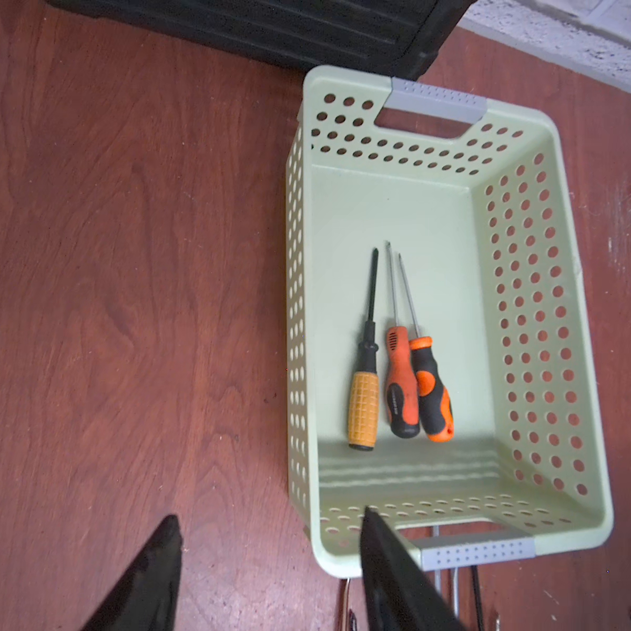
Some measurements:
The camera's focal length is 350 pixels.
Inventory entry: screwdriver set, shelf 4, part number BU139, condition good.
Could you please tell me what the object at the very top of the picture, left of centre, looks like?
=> It looks like part of a black, ridged plastic container or case.
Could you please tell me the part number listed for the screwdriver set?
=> The part number listed for the screwdriver set is BU139.
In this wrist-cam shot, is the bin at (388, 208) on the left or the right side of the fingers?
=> It's right for the bin at (388, 208).
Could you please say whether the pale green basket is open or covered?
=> It is open.
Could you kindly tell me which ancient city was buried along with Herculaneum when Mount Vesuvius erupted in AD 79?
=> The ancient Roman city of Pompeii was buried in that eruption.
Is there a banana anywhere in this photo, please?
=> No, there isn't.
